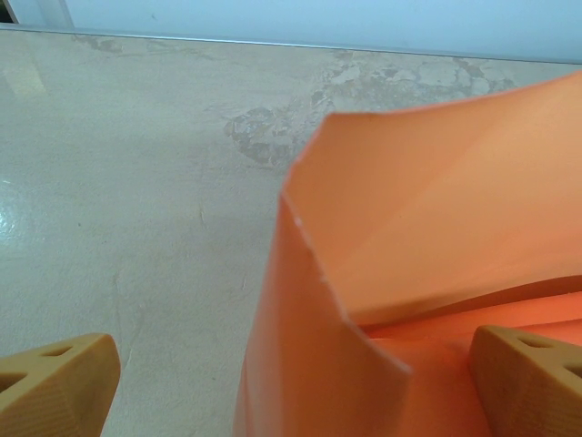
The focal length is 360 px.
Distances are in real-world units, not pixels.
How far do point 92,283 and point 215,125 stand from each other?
0.177 metres

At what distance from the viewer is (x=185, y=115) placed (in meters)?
0.340

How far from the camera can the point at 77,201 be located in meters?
0.270

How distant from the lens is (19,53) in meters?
0.353

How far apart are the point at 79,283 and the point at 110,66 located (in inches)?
9.42

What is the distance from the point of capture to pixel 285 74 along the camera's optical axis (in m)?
0.398

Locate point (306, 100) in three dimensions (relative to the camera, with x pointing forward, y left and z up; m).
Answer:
(0.378, -0.021, 0.123)

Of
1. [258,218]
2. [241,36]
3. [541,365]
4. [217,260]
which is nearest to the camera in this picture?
[541,365]

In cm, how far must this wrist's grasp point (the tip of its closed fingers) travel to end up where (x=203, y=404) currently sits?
14.7

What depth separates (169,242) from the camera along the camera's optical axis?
0.263 metres

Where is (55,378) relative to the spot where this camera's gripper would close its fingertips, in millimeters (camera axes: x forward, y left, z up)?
(-22, 48, 1)

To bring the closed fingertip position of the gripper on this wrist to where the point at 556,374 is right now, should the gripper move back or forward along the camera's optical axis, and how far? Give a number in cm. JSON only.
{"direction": "back", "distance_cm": 2.8}

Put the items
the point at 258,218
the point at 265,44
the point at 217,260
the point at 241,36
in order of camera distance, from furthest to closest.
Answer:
the point at 241,36 > the point at 265,44 > the point at 258,218 > the point at 217,260

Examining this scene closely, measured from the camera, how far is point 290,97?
377mm

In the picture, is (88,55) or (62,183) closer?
(62,183)

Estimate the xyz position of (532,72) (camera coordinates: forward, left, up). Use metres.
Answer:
(0.487, -0.341, 0.199)

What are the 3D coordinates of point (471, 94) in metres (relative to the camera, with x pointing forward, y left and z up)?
(0.435, -0.228, 0.151)

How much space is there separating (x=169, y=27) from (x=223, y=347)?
435mm

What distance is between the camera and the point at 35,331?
21.6 cm

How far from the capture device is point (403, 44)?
1.786ft

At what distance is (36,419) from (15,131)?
315mm

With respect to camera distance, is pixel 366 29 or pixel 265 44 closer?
pixel 265 44

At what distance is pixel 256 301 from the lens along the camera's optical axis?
0.248 meters

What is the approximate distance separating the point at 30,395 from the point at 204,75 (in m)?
0.365

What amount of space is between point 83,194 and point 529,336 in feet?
0.959

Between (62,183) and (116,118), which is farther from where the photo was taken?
(116,118)

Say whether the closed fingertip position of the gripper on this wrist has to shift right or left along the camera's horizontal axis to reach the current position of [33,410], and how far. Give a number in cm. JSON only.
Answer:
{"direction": "left", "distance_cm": 4.8}
